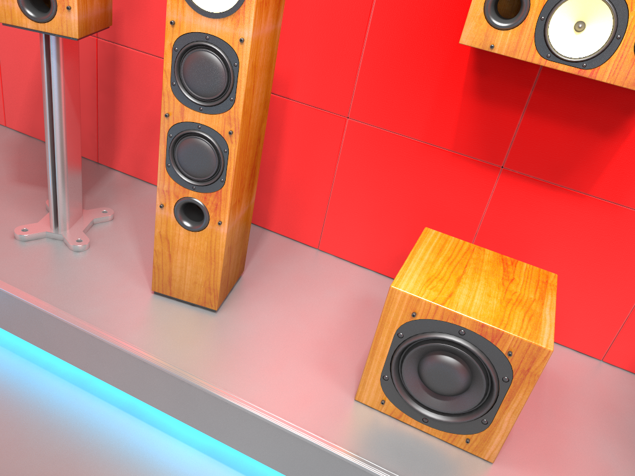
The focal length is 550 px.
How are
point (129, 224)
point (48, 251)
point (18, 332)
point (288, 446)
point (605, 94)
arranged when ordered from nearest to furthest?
point (288, 446), point (605, 94), point (18, 332), point (48, 251), point (129, 224)

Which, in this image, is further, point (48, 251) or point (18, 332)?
point (48, 251)

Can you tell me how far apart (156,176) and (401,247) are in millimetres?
1002

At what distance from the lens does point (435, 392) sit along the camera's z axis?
1.29 meters

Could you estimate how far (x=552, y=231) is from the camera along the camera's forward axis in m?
1.64

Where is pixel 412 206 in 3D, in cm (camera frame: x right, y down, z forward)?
(31, -10, 179)

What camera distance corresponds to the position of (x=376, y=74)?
166 cm

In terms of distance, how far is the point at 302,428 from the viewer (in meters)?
1.28

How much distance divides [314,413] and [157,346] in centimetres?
44

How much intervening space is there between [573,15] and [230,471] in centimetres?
138

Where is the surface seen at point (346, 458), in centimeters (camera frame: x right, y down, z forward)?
(6, 50, 124)

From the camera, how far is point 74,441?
143 centimetres

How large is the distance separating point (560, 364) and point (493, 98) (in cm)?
83

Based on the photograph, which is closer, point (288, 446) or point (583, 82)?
point (288, 446)

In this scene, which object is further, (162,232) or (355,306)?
(355,306)

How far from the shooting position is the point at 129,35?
1952 millimetres

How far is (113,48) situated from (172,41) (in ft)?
2.93

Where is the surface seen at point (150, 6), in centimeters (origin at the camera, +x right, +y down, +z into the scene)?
(-57, -79, 187)

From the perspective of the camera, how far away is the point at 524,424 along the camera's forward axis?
4.72 ft

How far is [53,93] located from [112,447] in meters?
0.97

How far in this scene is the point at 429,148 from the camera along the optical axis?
1690 millimetres

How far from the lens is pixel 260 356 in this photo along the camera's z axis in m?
1.47

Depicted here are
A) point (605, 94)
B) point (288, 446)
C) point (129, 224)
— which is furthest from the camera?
point (129, 224)
